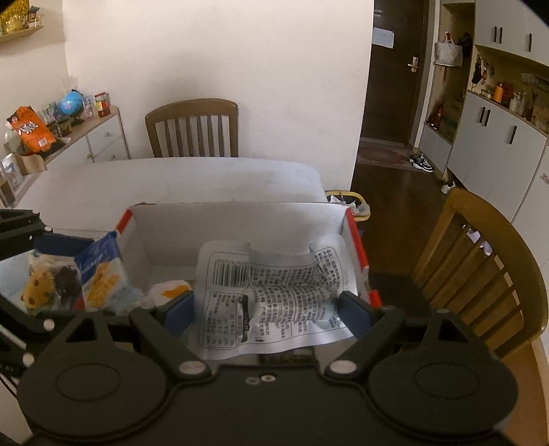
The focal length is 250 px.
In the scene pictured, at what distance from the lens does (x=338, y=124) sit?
1.145 meters

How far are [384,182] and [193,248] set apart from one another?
2.072 meters

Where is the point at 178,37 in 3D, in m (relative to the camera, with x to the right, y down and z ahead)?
(-0.414, -0.915, 0.871)

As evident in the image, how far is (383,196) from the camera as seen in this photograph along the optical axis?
187.4cm

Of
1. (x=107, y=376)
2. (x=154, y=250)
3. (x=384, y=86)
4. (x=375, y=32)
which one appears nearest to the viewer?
(x=107, y=376)

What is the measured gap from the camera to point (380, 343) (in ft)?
0.218

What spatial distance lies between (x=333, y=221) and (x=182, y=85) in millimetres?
1135

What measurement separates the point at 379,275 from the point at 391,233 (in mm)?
964

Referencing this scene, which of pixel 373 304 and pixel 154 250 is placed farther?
pixel 154 250

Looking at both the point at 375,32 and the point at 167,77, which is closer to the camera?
the point at 167,77

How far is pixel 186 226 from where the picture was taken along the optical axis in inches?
12.39

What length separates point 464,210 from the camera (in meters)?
0.516

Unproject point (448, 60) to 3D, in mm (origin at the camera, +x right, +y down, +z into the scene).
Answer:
(1812, -1753, 1627)

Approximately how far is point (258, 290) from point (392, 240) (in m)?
1.595

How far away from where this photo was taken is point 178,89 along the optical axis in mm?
1056

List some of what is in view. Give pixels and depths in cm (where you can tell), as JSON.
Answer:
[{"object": "box", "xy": [240, 220], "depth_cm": 31.2}, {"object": "yellow bin", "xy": [348, 199]}, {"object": "white snack packet", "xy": [271, 295], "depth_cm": 13.1}, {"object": "white table", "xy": [192, 178], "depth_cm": 55.0}, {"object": "biscuit packet", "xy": [101, 271], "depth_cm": 14.6}]

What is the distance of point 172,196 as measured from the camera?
0.503 meters

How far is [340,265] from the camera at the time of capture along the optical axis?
149 millimetres
